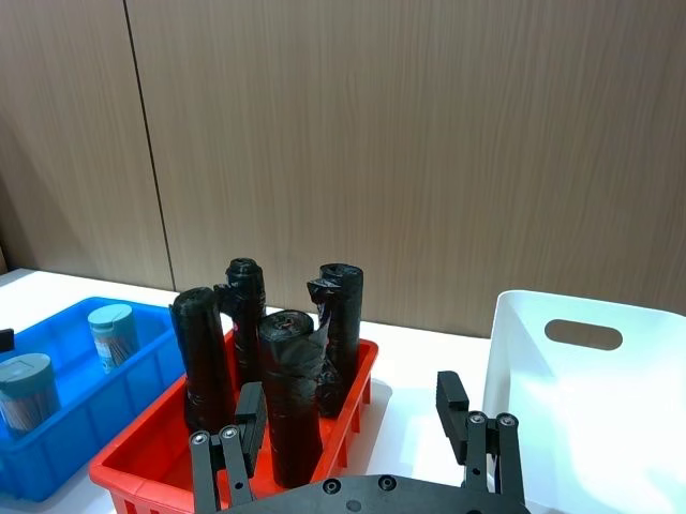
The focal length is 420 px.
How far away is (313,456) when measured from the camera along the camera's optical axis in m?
0.37

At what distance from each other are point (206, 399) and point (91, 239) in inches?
21.55

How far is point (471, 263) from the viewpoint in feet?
1.90

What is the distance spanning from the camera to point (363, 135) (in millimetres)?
564

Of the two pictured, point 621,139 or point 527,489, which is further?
point 621,139

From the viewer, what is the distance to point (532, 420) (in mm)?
457

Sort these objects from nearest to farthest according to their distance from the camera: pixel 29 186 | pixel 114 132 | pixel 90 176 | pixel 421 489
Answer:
pixel 421 489, pixel 114 132, pixel 90 176, pixel 29 186

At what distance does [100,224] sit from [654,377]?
86.0 cm

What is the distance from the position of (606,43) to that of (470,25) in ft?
0.47

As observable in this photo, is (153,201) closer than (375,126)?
No

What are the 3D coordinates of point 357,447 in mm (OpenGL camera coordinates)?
(17, -194, -428)

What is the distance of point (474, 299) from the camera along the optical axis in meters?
0.60

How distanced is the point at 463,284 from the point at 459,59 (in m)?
0.29

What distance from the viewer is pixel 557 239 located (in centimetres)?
53.2

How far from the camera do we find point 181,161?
667 millimetres

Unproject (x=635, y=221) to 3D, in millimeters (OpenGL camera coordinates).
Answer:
(349, 43, -497)

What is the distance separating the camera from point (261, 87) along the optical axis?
1.922 ft

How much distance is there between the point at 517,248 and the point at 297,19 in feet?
1.35

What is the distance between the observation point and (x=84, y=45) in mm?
644

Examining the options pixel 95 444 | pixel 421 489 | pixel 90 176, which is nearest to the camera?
pixel 421 489

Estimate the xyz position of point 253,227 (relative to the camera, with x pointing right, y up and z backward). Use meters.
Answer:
(-0.139, 0.047, -0.669)

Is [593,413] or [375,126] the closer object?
[593,413]

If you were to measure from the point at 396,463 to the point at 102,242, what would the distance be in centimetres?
66.1
